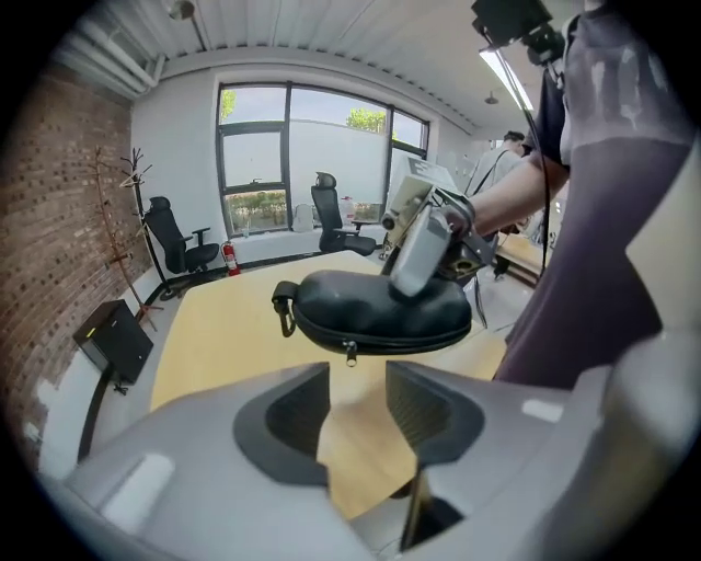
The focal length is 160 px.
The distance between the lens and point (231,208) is 1872mm.
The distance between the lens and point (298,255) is 2415mm.
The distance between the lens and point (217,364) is 210mm.
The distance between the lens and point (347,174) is 2335mm.
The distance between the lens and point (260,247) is 2095mm.
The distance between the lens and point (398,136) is 2331mm.
